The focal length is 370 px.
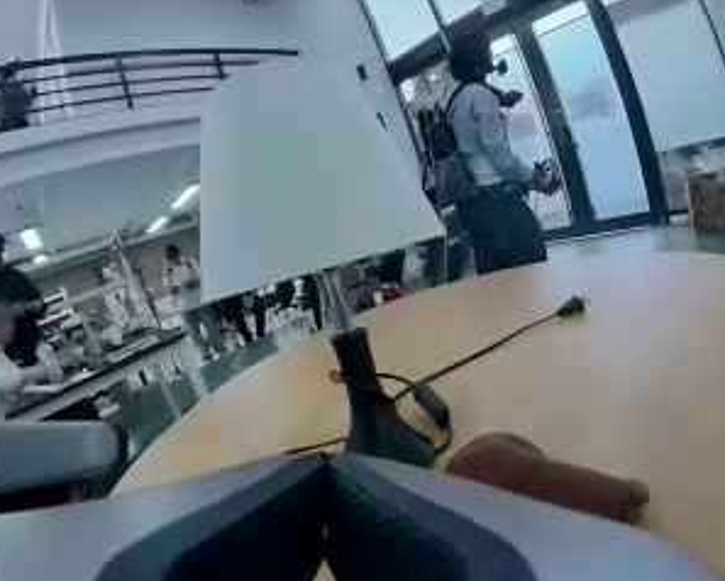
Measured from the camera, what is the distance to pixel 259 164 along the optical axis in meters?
0.231

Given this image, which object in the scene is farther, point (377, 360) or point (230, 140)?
point (377, 360)

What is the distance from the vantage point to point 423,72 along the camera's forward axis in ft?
12.298

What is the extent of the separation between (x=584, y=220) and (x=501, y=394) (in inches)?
142.58

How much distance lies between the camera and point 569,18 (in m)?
2.601

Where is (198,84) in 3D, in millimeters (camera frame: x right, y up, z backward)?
(-1792, 2303, -3517)

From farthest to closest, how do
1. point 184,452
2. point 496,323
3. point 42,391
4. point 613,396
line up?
point 42,391 > point 496,323 > point 184,452 > point 613,396

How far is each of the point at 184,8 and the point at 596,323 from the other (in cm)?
517.9

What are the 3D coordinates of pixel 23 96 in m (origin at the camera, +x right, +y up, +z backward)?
(-3.150, 1.820, -2.369)

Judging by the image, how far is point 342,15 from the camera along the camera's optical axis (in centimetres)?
376.4

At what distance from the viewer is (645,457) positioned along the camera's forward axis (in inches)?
8.84

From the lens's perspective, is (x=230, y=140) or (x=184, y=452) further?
(x=184, y=452)

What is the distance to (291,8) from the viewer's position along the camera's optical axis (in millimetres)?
4124

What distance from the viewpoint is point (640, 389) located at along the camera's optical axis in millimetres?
293

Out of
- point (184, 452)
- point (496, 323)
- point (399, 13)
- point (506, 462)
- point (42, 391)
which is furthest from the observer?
point (399, 13)

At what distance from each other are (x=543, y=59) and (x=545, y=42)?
0.164 metres

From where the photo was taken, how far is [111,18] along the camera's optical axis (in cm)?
292.0

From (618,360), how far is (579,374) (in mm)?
47

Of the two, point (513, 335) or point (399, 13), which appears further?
point (399, 13)

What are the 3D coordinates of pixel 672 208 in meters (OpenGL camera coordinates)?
(2.713, 0.683, -2.688)

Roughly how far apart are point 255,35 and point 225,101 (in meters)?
5.066

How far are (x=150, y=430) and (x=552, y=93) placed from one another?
4350mm

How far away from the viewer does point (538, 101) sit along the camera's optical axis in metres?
3.121
